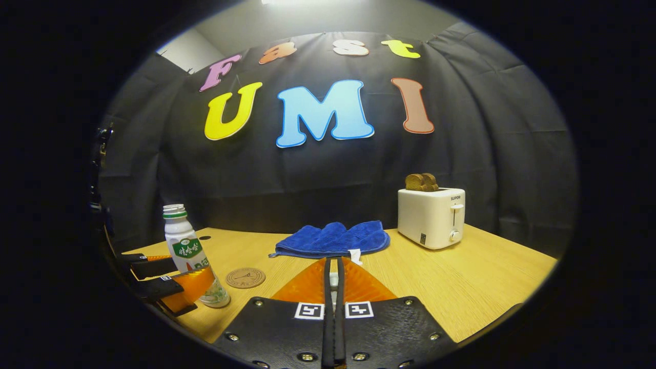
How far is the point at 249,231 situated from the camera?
62.2 centimetres

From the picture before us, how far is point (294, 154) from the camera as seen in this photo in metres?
0.592

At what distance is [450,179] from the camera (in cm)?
56.1

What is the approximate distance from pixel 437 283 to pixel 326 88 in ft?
2.679

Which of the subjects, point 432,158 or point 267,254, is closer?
point 267,254

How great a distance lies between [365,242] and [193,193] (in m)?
0.801

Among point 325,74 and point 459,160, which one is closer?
point 459,160

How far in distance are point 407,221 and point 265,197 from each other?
51.6 cm

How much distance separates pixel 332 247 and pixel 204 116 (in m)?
0.945

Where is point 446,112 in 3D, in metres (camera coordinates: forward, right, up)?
(0.547, 0.556, 0.412)

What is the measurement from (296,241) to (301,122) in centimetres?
48.8

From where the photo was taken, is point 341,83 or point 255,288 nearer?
point 255,288

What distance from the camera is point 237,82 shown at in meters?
0.610

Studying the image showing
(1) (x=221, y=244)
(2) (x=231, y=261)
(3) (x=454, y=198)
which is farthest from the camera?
(1) (x=221, y=244)

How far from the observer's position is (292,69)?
603 mm

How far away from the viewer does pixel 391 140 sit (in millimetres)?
574

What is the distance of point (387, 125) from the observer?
0.575m

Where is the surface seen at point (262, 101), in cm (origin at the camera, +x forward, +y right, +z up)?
(60.0, -30.5, 45.2)

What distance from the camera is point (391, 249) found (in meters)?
0.383

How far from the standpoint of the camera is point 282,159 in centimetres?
59.5

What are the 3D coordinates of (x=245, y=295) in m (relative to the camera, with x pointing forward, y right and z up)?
(0.201, -0.148, -0.215)

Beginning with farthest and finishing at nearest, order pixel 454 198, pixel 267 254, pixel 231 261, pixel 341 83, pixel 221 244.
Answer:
1. pixel 341 83
2. pixel 221 244
3. pixel 267 254
4. pixel 231 261
5. pixel 454 198

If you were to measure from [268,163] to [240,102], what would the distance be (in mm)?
404
